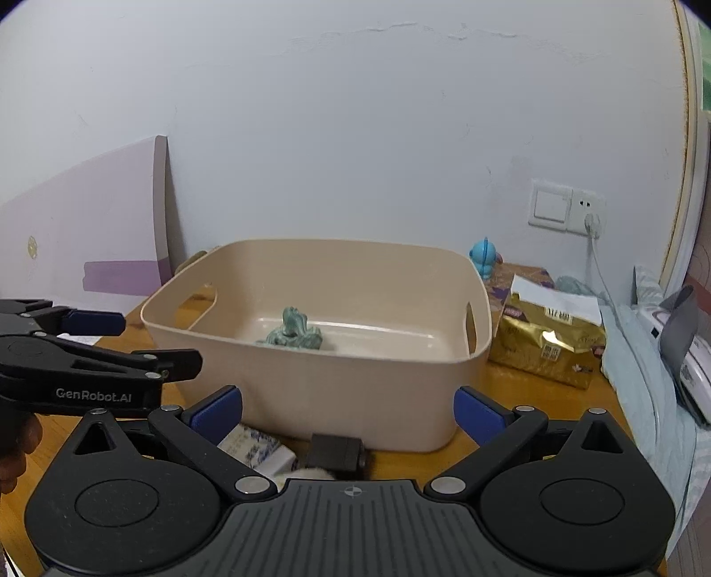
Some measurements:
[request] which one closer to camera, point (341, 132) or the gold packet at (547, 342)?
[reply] gold packet at (547, 342)
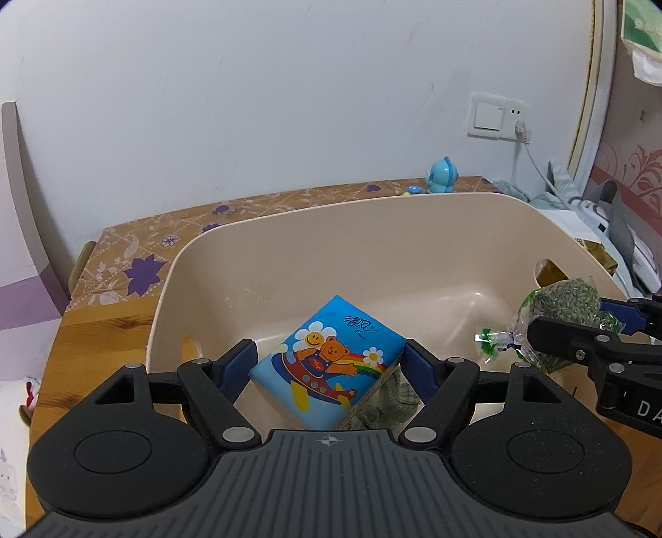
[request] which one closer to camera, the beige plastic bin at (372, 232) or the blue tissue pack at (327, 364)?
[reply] blue tissue pack
